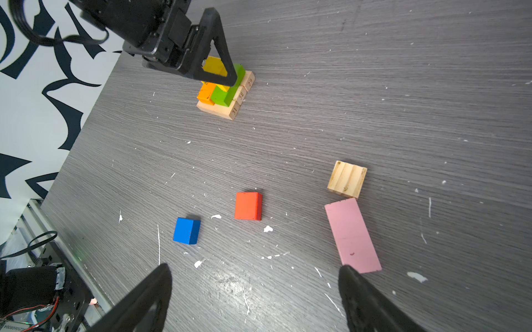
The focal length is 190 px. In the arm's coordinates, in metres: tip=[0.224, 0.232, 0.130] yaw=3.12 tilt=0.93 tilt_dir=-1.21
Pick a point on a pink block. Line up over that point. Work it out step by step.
Pink block: at (357, 253)
Going straight down, the gripper lands at: (304, 258)
Gap right in the picture ≈ 0.050 m
Gap up in the picture ≈ 0.005 m
Picture right, in the arm's axes = (cos(yaw), sin(yaw)) = (cos(3.12), sin(3.12)) = (-1.000, 0.022)
Picture up, in the arm's axes = (-sin(yaw), cos(yaw)) = (-0.022, -1.000)
Move = gap right * picture right + gap up * picture up = 0.050 * (-1.000, 0.022) + 0.005 * (-0.022, -1.000) = (-0.050, -0.004) m
Target = tip + move = (0.224, 0.232) + (-0.050, -0.004) = (0.174, 0.228) m
Length of the move = sqrt((-0.050)^2 + (-0.004)^2) = 0.050 m
Already lined up (within 0.02 m)? 0.050 >= 0.02, so no
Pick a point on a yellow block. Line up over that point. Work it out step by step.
Yellow block: at (346, 181)
Going straight down, the gripper lands at: (304, 258)
Gap right in the picture ≈ 0.051 m
Gap up in the picture ≈ 0.065 m
Picture right, in the arm's axes = (cos(yaw), sin(yaw)) = (cos(3.12), sin(3.12)) = (-1.000, 0.022)
Picture up, in the arm's axes = (-sin(yaw), cos(yaw)) = (-0.022, -1.000)
Move = gap right * picture right + gap up * picture up = 0.051 * (-1.000, 0.022) + 0.065 * (-0.022, -1.000) = (-0.052, -0.064) m
Target = tip + move = (0.224, 0.232) + (-0.052, -0.064) = (0.172, 0.168) m
Length of the move = sqrt((-0.052)^2 + (-0.064)^2) = 0.082 m
Already lined up (within 0.02 m)? 0.082 >= 0.02, so no
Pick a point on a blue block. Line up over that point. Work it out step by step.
Blue block: at (187, 226)
Going straight down, the gripper lands at: (304, 258)
Gap right in the picture ≈ -0.150 m
Gap up in the picture ≈ 0.034 m
Picture right, in the arm's axes = (cos(yaw), sin(yaw)) = (cos(3.12), sin(3.12)) = (-1.000, 0.022)
Picture up, in the arm's axes = (-sin(yaw), cos(yaw)) = (-0.022, -1.000)
Move = gap right * picture right + gap up * picture up = -0.150 * (-1.000, 0.022) + 0.034 * (-0.022, -1.000) = (0.149, -0.037) m
Target = tip + move = (0.224, 0.232) + (0.149, -0.037) = (0.373, 0.195) m
Length of the move = sqrt(0.149^2 + (-0.037)^2) = 0.154 m
Already lined up (within 0.02 m)? 0.154 >= 0.02, so no
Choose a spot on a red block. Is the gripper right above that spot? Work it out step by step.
Red block: at (248, 208)
Going straight down, the gripper lands at: (304, 258)
Gap right in the picture ≈ -0.057 m
Gap up in the picture ≈ 0.050 m
Picture right, in the arm's axes = (cos(yaw), sin(yaw)) = (cos(3.12), sin(3.12)) = (-1.000, 0.022)
Picture up, in the arm's axes = (-sin(yaw), cos(yaw)) = (-0.022, -1.000)
Move = gap right * picture right + gap up * picture up = -0.057 * (-1.000, 0.022) + 0.050 * (-0.022, -1.000) = (0.056, -0.051) m
Target = tip + move = (0.224, 0.232) + (0.056, -0.051) = (0.280, 0.181) m
Length of the move = sqrt(0.056^2 + (-0.051)^2) = 0.076 m
Lined up (within 0.02 m)? 0.076 >= 0.02, so no
